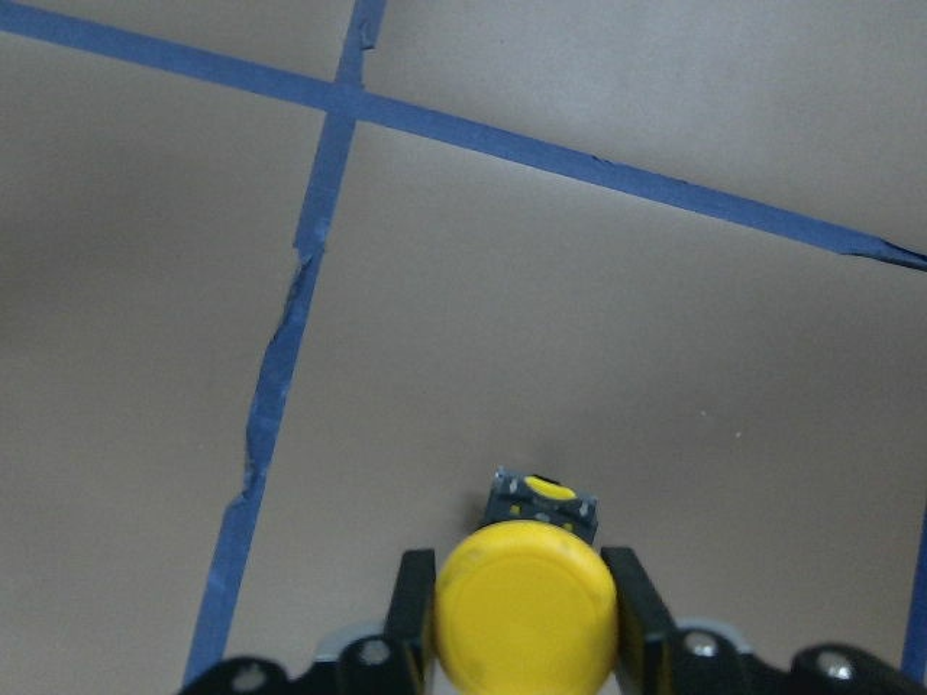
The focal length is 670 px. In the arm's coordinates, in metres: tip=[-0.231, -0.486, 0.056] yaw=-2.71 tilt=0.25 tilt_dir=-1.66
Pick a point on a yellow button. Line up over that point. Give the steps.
Yellow button: pixel (526, 607)
Going straight down, the gripper lands at: (517, 594)
Offset right in the picture ≈ -0.003 m
Offset up in the picture ≈ 0.003 m
Picture right, in the arm's axes = (cos(yaw), sin(yaw)) = (cos(-2.71), sin(-2.71)) = (-0.908, -0.418)
Picture up, in the arm's axes = (-sin(yaw), cos(yaw)) = (0.418, -0.908)
Move = offset right × picture right + offset up × picture up = -0.003 × (-0.908, -0.418) + 0.003 × (0.418, -0.908) = (0.004, -0.001) m
Goal = tip + move = (-0.231, -0.486) + (0.004, -0.001) = (-0.227, -0.487) m
Distance to move = √(0.004² + (-0.001)²) = 0.004 m
Lined up before moving (within 0.02 m)? 0.004 < 0.02, so yes
